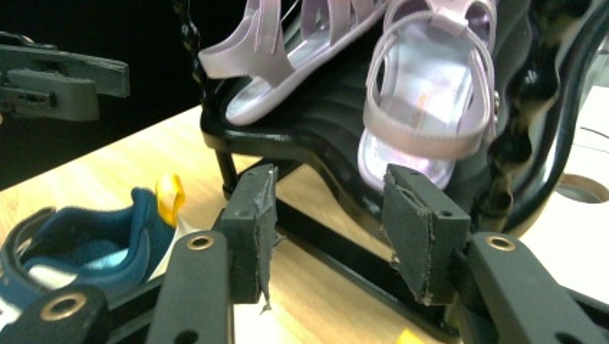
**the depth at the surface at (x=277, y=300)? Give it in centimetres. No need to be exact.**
Approximately 25 centimetres.

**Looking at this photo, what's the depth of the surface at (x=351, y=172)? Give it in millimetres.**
It's about 192 millimetres away.

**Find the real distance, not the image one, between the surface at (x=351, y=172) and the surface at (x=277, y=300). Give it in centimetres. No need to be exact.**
It comes to 13 centimetres.

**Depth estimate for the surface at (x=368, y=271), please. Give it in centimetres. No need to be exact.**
The surface at (x=368, y=271) sits about 25 centimetres away.

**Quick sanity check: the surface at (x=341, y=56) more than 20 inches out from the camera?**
No.

